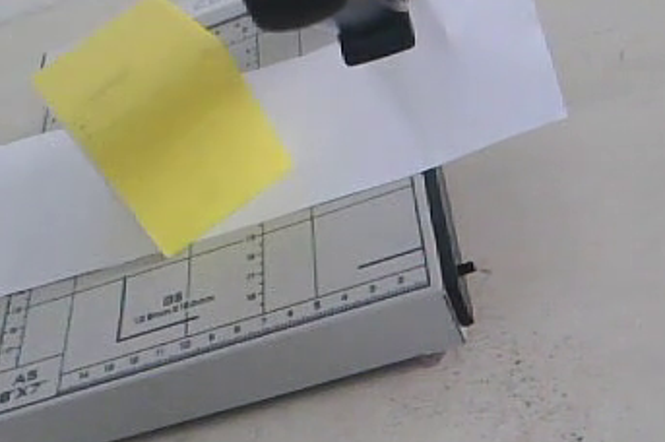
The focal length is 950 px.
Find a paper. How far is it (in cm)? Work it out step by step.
Pixel: (154, 97)
Opposite edges: (102, 28), (234, 210)
Size in pixels = sqrt((234 - 102)**2 + (210 - 28)**2) = 225 px
Real size ~ 8.2 cm
Distance from the camera = focal length * real size / size in pixels = 950 * 8.2 / 225 = 34.6 cm
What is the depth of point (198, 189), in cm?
35.8
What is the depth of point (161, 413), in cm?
35.4
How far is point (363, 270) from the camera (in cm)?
33.0
